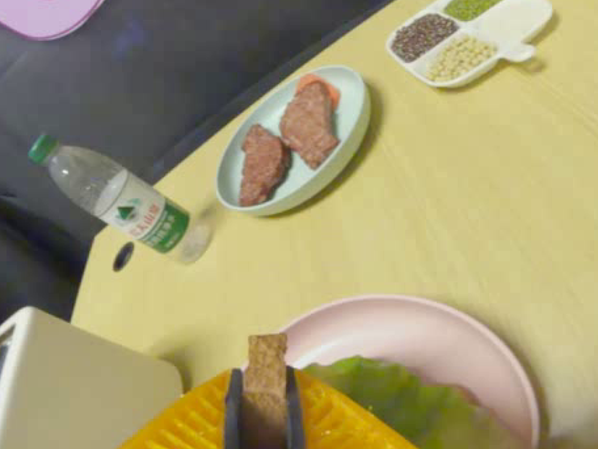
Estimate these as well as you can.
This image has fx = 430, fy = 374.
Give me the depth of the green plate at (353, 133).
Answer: Close to 37.5 centimeters.
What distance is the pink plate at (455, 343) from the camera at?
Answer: It's roughly 21.8 centimeters from the lens.
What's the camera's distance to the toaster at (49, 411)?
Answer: Depth: 21.5 centimeters.
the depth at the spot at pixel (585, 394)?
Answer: Roughly 15.6 centimeters from the viewpoint.
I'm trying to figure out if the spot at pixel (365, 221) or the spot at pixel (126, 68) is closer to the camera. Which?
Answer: The spot at pixel (365, 221) is closer to the camera.
